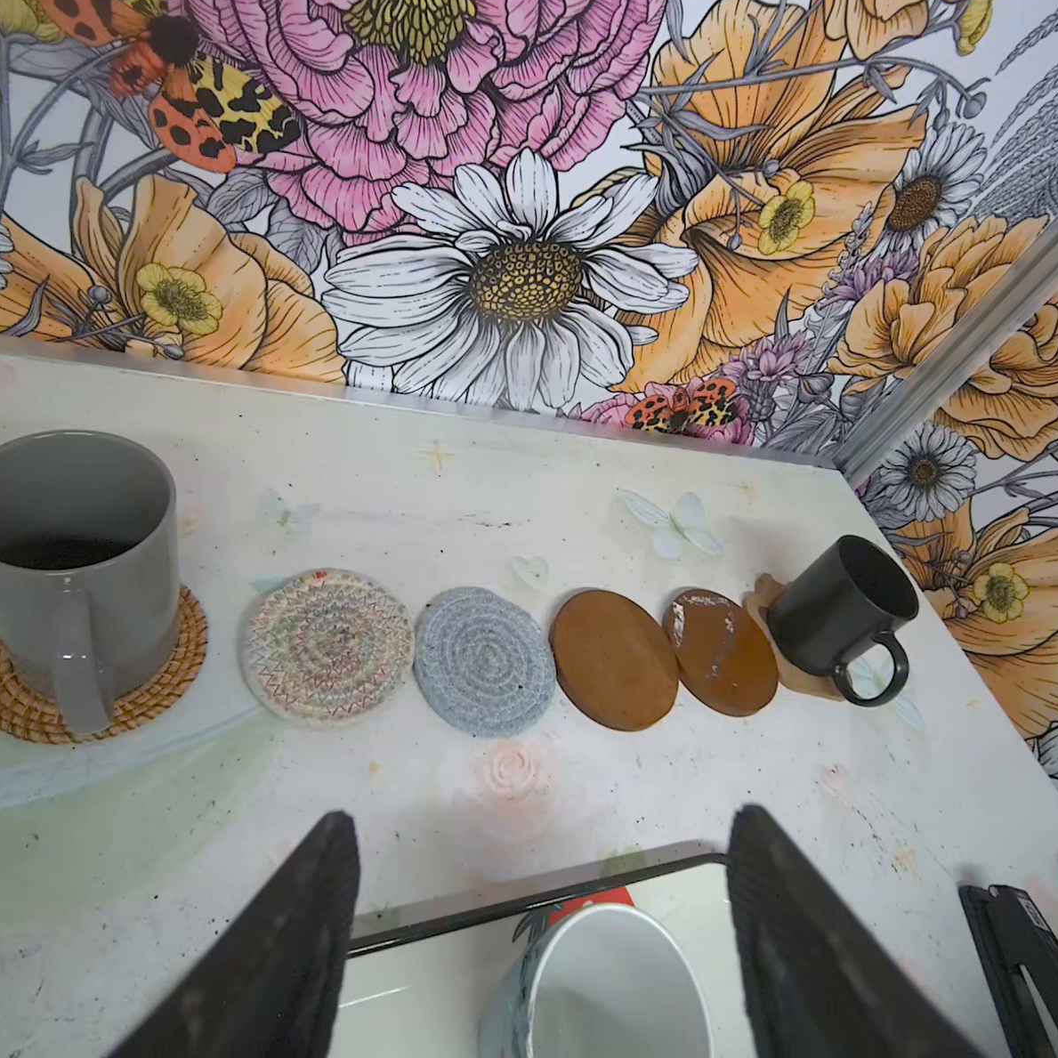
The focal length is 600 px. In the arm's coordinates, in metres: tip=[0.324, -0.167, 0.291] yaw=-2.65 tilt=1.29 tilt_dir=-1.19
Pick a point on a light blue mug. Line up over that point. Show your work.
Light blue mug: at (601, 980)
Where the gripper would land: below the image
Offset right in the image ≈ 0.122 m
Offset up in the image ≈ 0.027 m
Image right, in the arm's axes = (cos(yaw), sin(yaw)) = (cos(-2.65), sin(-2.65)) = (-0.882, -0.472)
Image up, in the arm's axes = (-sin(yaw), cos(yaw)) = (0.472, -0.882)
Move = offset right · image right + offset up · image up = 0.122 · (-0.882, -0.472) + 0.027 · (0.472, -0.882) = (-0.095, -0.081) m
Target = tip + move = (0.324, -0.167) + (-0.095, -0.081) = (0.229, -0.248) m
Length of the move = √((-0.095)² + (-0.081)²) = 0.125 m
Already lined up (within 0.02 m)? 0.125 ≥ 0.02, so no
